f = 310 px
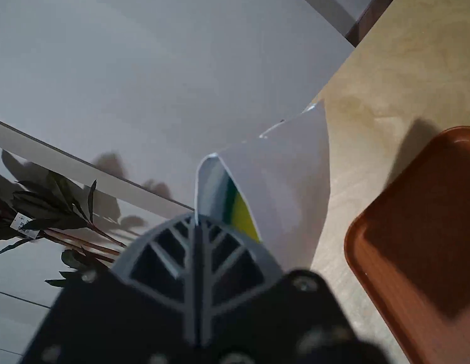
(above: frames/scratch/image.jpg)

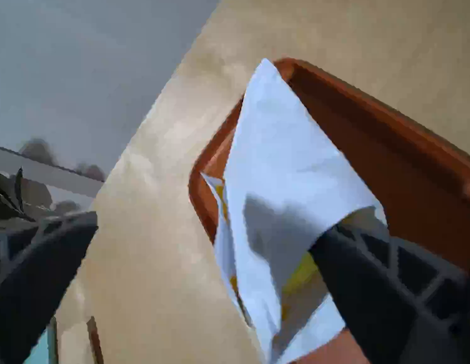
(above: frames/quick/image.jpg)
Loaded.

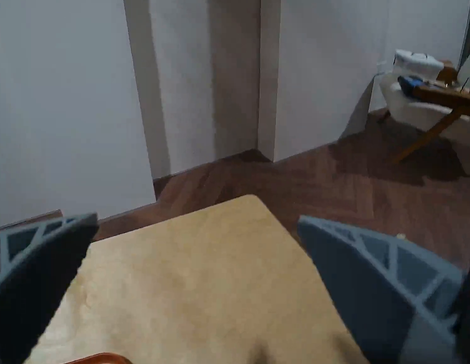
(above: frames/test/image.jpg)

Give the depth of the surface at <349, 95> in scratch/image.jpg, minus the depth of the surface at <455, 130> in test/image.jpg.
-137.6 cm
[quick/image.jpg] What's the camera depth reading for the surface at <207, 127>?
~34.9 cm
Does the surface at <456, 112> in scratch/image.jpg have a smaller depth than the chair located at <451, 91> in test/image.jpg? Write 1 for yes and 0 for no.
1
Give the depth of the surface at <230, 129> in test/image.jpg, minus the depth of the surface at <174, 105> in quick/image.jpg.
151.7 cm
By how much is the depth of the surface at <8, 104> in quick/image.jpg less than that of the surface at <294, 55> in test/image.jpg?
36.8 cm
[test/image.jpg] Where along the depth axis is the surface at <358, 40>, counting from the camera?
~182.4 cm
